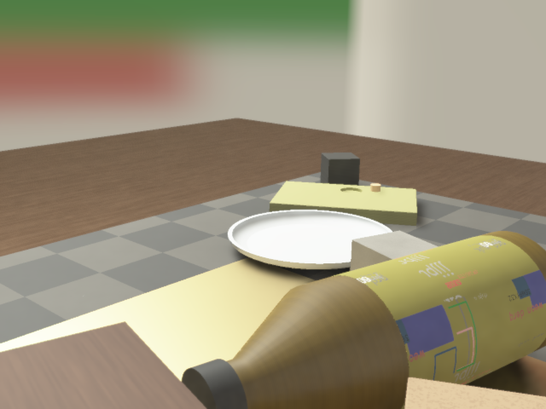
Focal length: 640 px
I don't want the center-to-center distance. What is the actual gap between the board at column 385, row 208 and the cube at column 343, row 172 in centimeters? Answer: 2.0 centimetres.
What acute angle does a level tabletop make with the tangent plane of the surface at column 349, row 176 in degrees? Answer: 90 deg.
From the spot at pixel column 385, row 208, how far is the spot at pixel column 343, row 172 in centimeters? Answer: 12.0 centimetres.
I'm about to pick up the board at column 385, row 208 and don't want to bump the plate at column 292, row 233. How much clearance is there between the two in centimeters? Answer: 1.3 centimetres.
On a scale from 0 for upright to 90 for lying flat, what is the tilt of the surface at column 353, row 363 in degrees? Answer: 22 deg.
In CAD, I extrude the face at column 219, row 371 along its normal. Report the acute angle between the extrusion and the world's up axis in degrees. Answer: 13 deg.
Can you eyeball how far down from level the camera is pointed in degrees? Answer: 16 deg.
